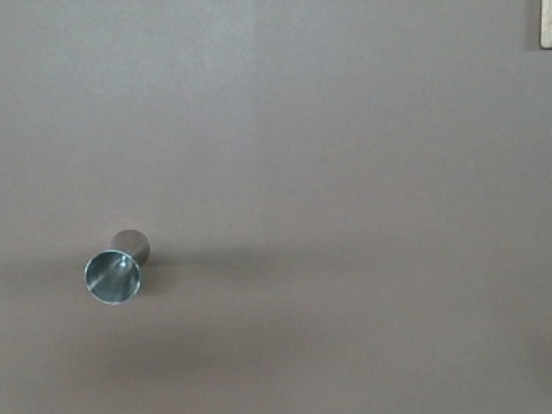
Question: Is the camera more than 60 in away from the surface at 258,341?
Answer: nope

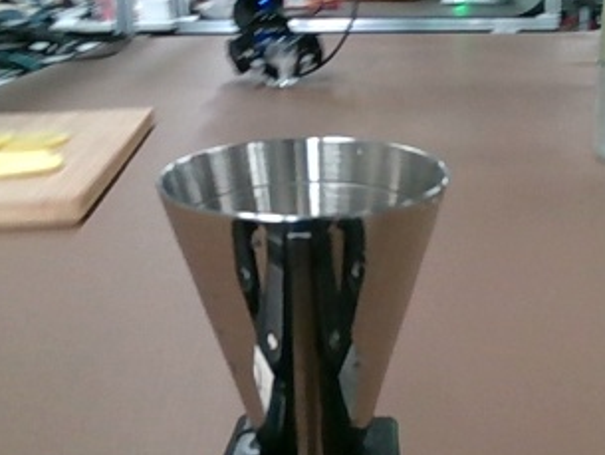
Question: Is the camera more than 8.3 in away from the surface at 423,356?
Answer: yep

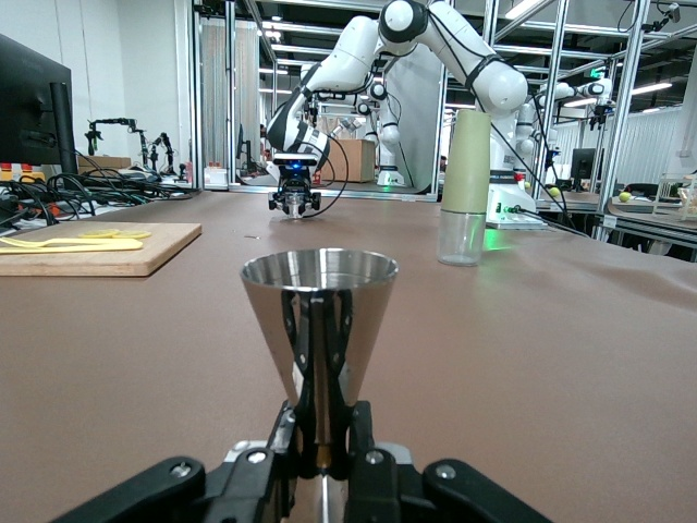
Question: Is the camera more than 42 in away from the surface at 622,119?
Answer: yep

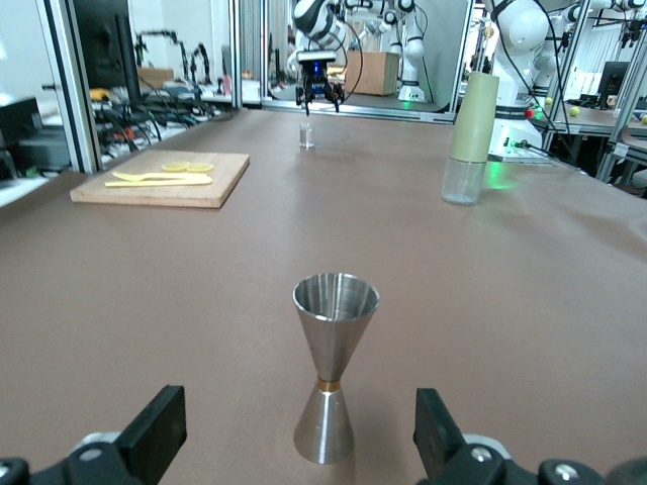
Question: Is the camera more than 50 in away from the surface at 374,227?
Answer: nope

